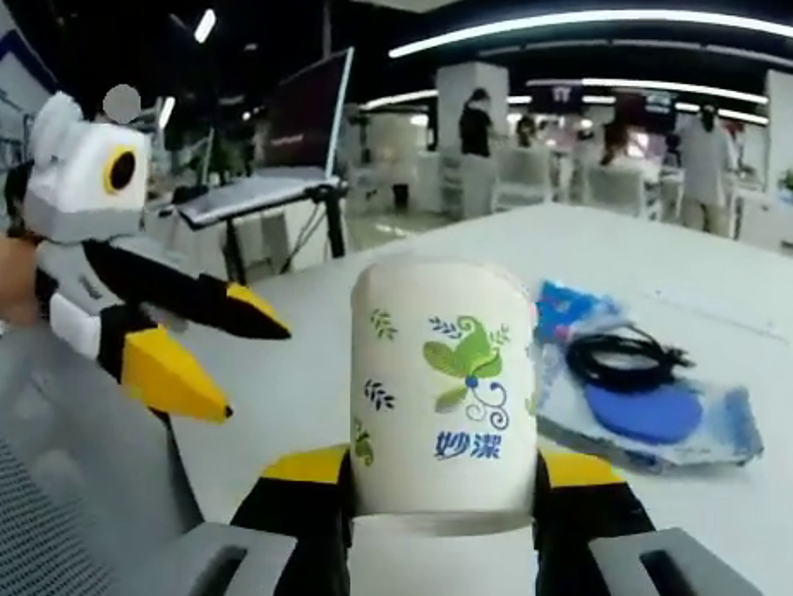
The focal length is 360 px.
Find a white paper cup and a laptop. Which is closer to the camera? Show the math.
White paper cup: at (443, 382), depth ~ 8.8 cm
Laptop: at (299, 141), depth ~ 65.2 cm
Depths: 8.8 < 65.2
Closer: white paper cup
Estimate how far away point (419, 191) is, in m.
4.143
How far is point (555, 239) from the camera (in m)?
0.765
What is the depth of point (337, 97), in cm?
55.3
